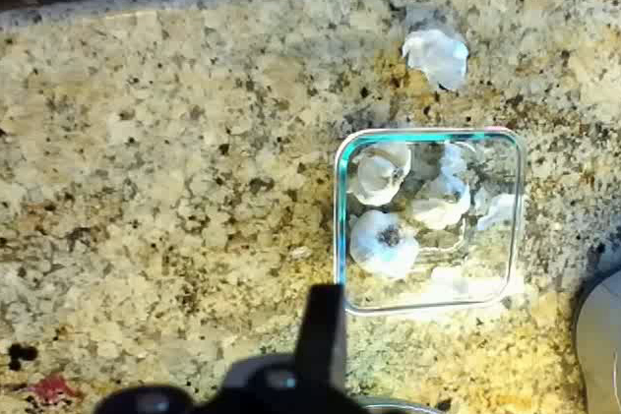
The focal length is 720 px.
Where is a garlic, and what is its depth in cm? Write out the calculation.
Location: (381, 240)
Edge pixels: (351, 235), (417, 252)
Apparent size = sqrt((417 - 351)^2 + (252 - 235)^2) = 68 px
True size ≈ 6.1 cm
Distance = focal length * true size / apparent size = 720 * 6.1 / 68 = 64.6 cm
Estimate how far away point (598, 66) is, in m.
0.666
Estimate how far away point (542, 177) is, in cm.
69.4
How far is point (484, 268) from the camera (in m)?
0.715
